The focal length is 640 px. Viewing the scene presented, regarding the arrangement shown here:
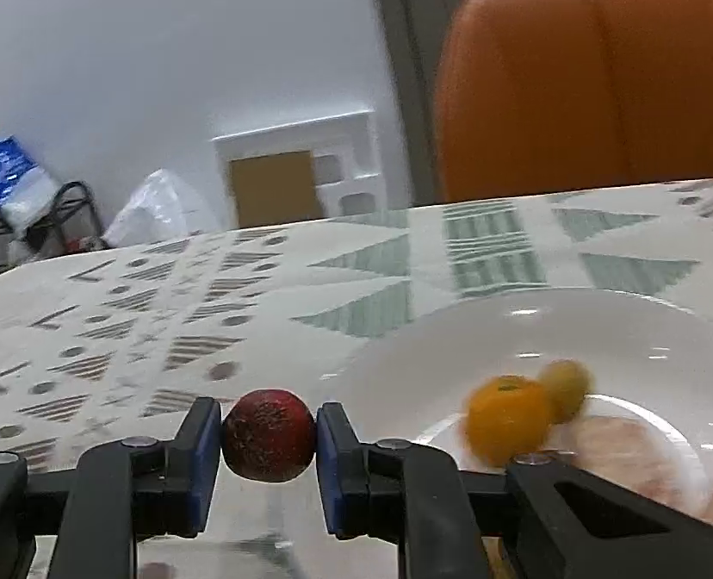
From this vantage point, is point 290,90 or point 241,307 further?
point 290,90

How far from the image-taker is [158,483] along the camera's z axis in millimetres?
93

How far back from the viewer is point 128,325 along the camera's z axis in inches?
17.39

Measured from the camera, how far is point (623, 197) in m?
0.47

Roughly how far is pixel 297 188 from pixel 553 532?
1.73m

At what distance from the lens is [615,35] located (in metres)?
0.70

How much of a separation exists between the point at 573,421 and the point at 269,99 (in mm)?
1591

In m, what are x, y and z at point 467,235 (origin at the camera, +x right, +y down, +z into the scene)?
(0.082, -0.039, 0.468)

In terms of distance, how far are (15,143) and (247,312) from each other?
6.000 feet

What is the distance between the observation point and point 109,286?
512mm

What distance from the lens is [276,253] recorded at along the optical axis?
19.77 inches

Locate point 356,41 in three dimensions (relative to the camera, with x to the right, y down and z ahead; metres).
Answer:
(0.010, -0.648, 1.606)

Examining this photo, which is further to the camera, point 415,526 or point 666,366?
point 666,366

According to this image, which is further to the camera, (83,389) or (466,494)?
(83,389)

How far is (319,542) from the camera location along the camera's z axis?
21.2cm

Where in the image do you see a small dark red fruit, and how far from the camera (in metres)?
(268, 435), 0.127 metres

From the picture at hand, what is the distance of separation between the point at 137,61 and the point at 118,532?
1859mm

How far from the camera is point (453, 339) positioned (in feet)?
1.00
